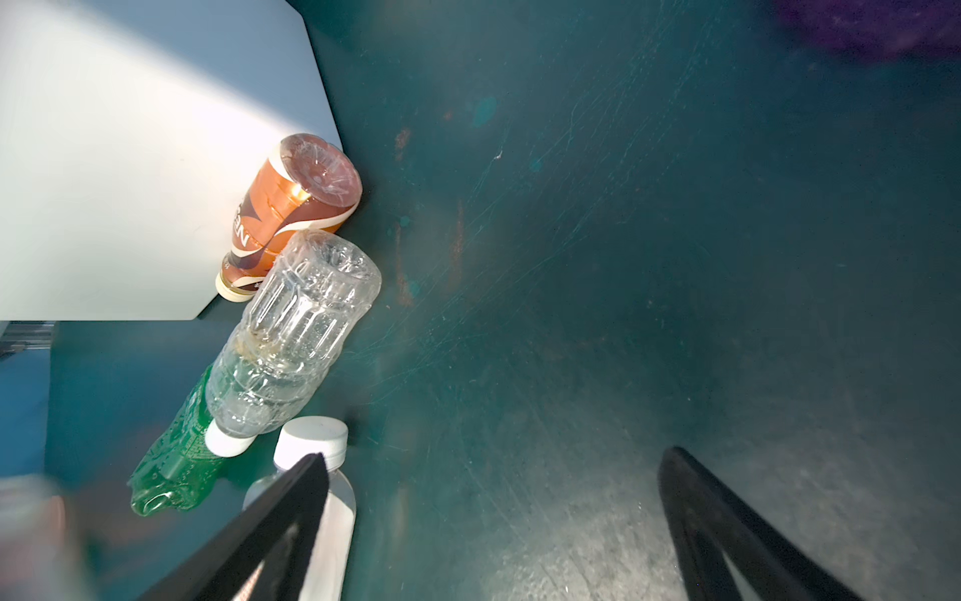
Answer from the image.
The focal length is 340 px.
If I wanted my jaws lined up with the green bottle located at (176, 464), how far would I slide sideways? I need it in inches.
Close to 8.9 inches left.
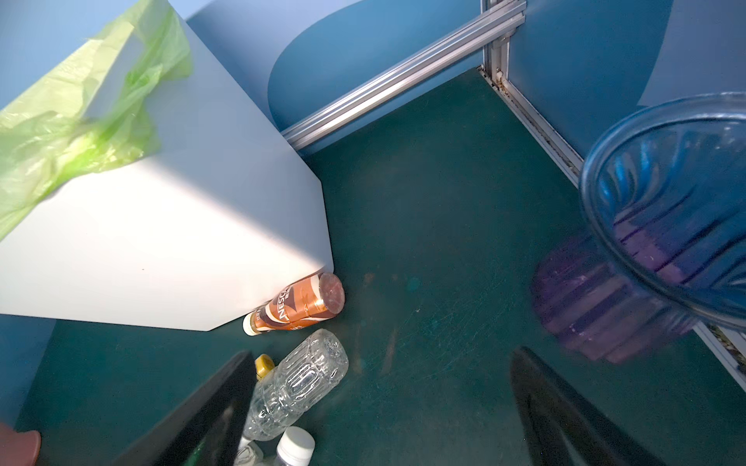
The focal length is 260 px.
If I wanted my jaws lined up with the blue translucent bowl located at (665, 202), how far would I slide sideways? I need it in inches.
Close to 6.8 inches right.
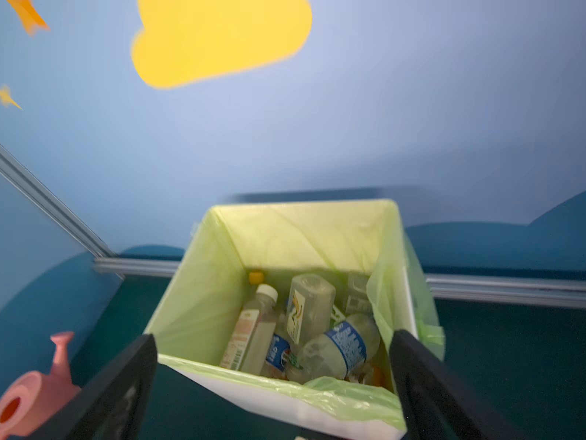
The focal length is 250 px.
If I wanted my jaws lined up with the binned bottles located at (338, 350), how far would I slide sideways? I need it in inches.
Close to 4.1 inches right.
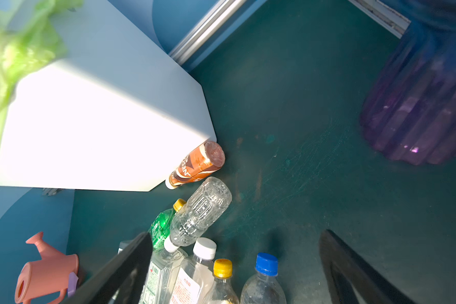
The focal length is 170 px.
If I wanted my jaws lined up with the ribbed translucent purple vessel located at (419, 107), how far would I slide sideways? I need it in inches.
Close to 5.8 inches right.
